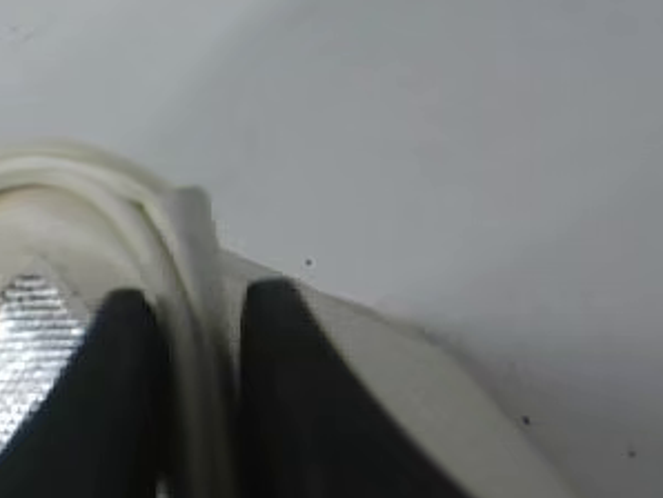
Give the depth of the spot at (154,50) relative to the camera.
0.272 m
Check whether the spot at (196,425) lies at a greater depth than the spot at (199,85). Reply YES or NO.
NO
From this vantage point, how far off is the spot at (595,345)?
0.215 m
